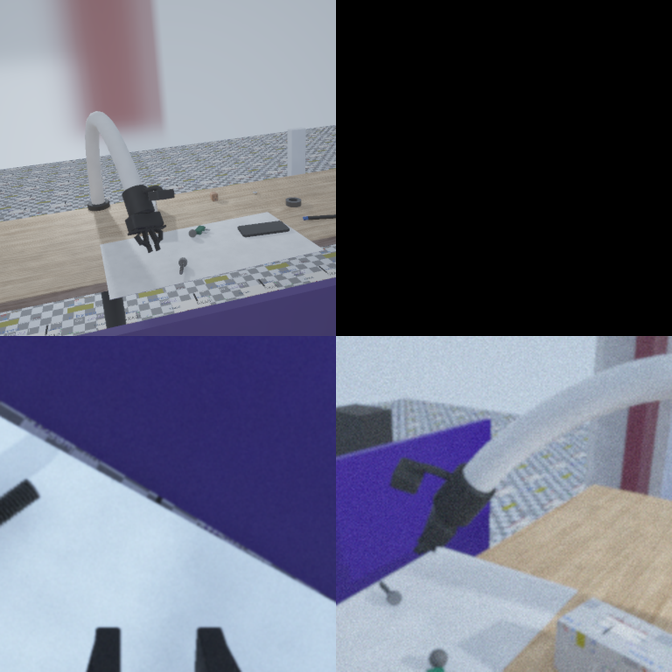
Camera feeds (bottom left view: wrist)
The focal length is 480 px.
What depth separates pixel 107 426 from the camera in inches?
30.81

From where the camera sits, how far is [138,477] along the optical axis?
90.7cm

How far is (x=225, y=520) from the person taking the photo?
896mm

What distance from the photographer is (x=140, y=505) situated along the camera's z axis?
207mm

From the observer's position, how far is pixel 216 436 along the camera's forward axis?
671 mm
